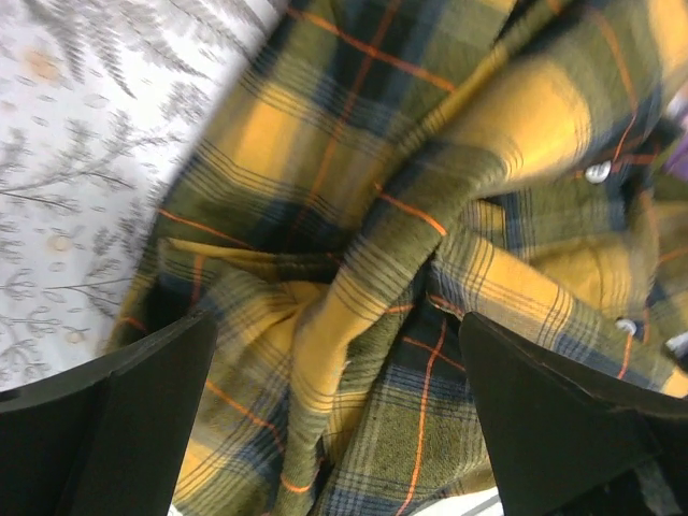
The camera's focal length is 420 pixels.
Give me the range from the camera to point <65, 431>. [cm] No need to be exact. 7 centimeters
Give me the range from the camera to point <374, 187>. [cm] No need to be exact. 22 centimeters
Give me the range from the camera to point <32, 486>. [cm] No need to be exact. 6 centimeters
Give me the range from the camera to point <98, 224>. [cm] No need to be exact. 24 centimeters
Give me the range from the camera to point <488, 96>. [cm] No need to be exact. 19 centimeters
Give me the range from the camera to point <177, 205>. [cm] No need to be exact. 24 centimeters
